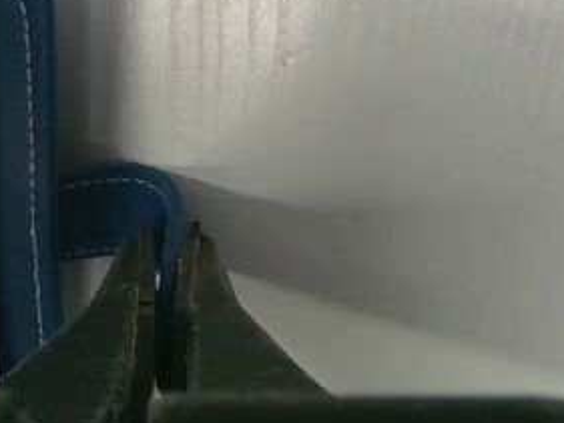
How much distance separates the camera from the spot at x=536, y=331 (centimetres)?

Somewhere near 14.1 centimetres.

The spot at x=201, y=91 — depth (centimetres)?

13.4 centimetres or so.

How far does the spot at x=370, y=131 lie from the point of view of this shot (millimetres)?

It's 129 millimetres away.

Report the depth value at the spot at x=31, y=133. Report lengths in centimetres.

Looks like 12.8 centimetres.

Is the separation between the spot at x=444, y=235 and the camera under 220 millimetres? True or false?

true

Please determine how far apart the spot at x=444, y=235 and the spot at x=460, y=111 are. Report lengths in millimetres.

Looks like 23 millimetres.

